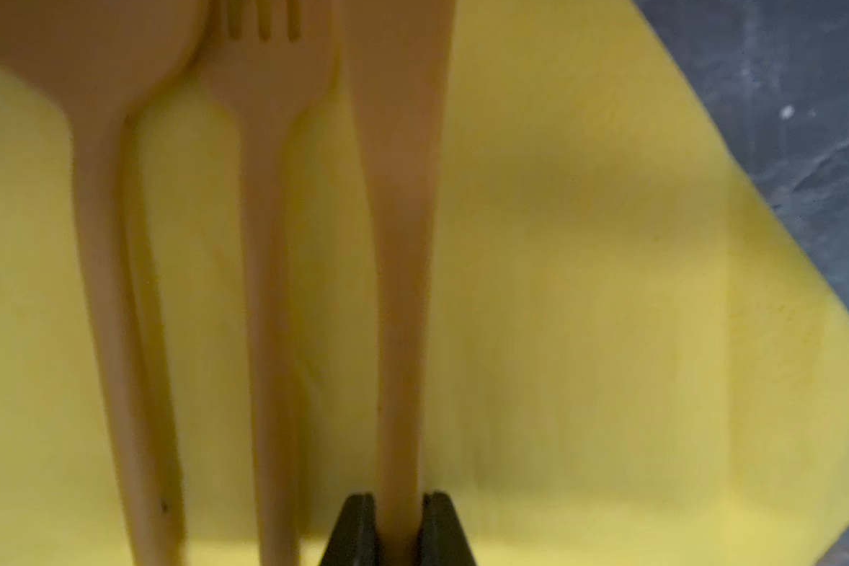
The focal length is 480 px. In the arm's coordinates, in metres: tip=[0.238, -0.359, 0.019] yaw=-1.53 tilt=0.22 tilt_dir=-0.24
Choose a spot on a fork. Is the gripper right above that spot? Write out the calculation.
Fork: at (267, 55)
Going straight down, the gripper lands at: (391, 526)
Gap right in the image ≈ -0.019 m
Gap up in the image ≈ 0.081 m
Image right, in the arm's axes = (cos(yaw), sin(yaw)) = (cos(-1.53), sin(-1.53)) = (0.041, -0.999)
Image up, in the arm's axes = (-sin(yaw), cos(yaw)) = (0.999, 0.041)
Move = gap right × image right + gap up × image up = -0.019 × (0.041, -0.999) + 0.081 × (0.999, 0.041) = (0.080, 0.022) m
New position = tip + move = (0.238, -0.359) + (0.080, 0.022) = (0.318, -0.337) m
Distance to move = √(0.080² + 0.022²) = 0.083 m
Lined up (within 0.02 m)? 0.083 ≥ 0.02, so no
